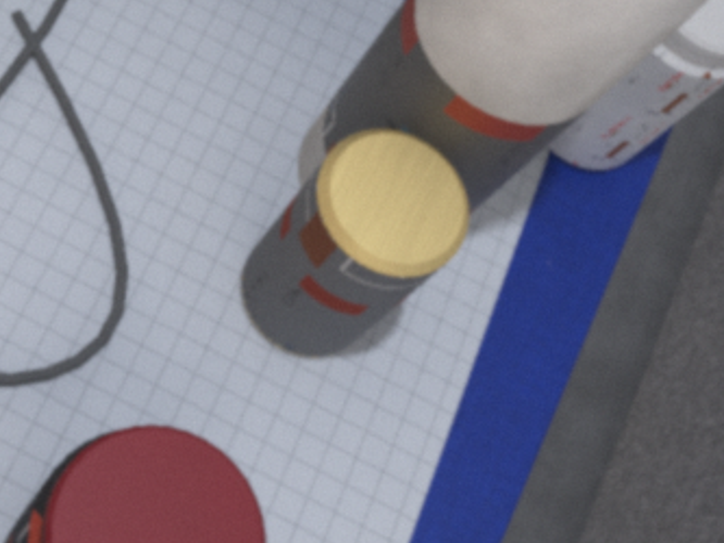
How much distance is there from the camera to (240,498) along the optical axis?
50.9 cm

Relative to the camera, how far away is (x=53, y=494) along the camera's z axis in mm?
487

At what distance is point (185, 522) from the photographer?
499mm

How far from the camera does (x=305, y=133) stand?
0.718 meters

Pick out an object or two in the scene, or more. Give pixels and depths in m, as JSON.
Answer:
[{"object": "can", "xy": [355, 242], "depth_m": 0.566}]

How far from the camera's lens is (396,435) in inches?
26.70

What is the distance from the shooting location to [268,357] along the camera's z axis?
2.193 ft

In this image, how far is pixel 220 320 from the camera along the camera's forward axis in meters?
0.666
